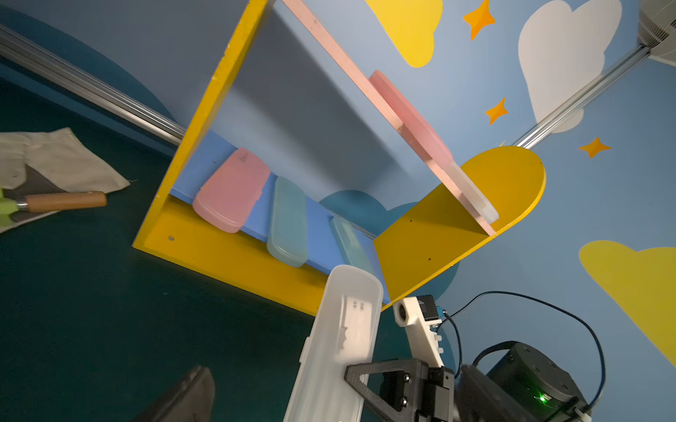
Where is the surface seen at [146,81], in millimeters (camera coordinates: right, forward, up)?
(-371, 497, 235)

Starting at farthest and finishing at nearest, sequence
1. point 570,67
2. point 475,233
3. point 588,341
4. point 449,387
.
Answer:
point 570,67 → point 588,341 → point 475,233 → point 449,387

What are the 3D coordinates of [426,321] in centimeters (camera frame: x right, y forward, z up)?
(10.8, 29.6, -12.7)

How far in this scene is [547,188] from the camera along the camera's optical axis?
2.463 ft

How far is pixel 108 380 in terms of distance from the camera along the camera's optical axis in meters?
0.278

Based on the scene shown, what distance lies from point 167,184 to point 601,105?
1081 millimetres

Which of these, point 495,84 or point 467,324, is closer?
point 495,84

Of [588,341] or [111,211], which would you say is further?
[588,341]

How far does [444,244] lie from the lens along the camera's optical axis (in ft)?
1.789

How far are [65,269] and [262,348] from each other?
0.300 meters

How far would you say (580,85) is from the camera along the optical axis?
0.746m

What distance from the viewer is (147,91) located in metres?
0.507

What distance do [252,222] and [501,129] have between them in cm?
78.5

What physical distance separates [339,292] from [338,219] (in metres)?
0.311

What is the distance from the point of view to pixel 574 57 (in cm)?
68.0

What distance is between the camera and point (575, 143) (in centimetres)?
74.5

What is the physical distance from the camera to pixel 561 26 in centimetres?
61.8

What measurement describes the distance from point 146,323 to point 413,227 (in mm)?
558

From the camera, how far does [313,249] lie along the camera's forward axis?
483mm

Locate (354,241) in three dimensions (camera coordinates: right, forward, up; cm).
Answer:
(3.8, 58.9, -7.1)

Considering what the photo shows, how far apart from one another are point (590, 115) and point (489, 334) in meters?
0.664

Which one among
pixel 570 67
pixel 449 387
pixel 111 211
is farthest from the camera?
pixel 570 67

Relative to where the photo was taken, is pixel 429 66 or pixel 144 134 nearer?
pixel 144 134
